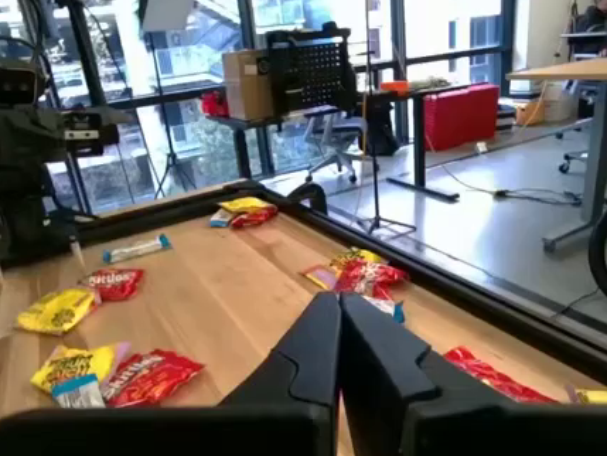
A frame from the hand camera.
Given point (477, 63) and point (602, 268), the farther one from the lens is point (477, 63).
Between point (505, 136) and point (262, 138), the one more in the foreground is point (262, 138).
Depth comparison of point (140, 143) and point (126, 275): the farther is point (140, 143).
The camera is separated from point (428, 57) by 4.50 metres.
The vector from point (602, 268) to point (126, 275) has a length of 1.98 metres.
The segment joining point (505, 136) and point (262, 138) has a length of 2.59 metres.
